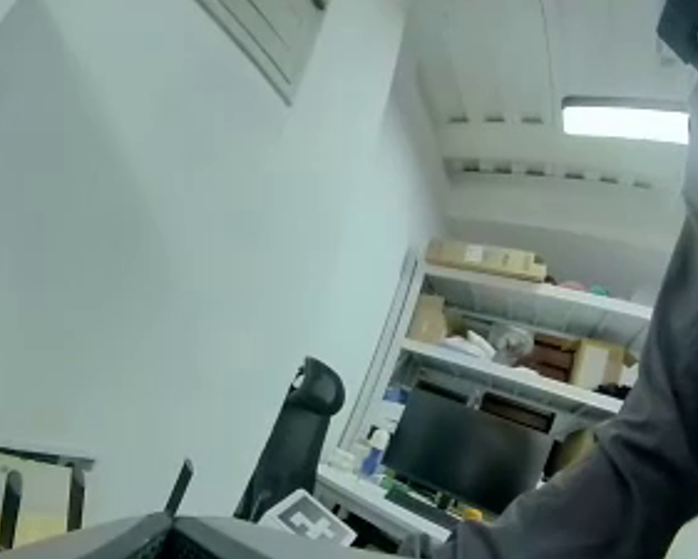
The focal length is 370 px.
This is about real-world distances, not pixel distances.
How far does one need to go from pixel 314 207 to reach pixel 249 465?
68.2cm

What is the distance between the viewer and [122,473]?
1.742 feet

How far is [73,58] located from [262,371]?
73.4 centimetres

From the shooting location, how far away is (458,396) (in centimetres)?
247.8

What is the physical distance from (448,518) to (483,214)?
1.98 metres

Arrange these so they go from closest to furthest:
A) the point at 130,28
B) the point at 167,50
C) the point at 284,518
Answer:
the point at 284,518
the point at 130,28
the point at 167,50

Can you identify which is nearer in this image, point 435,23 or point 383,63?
point 383,63

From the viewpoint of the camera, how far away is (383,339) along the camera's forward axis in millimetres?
2094

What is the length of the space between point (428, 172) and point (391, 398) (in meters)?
1.34

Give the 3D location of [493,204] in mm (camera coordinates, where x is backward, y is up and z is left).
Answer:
(-2789, 512, -1010)

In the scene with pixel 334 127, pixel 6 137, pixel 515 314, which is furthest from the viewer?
pixel 515 314

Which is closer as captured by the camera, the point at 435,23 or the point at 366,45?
the point at 366,45

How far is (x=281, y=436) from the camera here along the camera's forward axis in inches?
44.94

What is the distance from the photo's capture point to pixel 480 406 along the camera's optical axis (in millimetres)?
2441

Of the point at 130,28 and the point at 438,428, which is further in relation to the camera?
the point at 438,428

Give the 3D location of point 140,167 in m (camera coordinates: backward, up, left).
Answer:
(-0.504, 0.183, 0.301)

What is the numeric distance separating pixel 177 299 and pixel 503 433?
61.47 inches

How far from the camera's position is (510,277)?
2.02 metres

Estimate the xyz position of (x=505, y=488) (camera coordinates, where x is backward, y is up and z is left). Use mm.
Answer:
(-1565, -844, -728)

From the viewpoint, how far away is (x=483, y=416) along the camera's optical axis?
168.8cm

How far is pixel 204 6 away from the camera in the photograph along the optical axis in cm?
57.1

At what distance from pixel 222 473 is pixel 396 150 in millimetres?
1659

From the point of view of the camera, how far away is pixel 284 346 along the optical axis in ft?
3.03
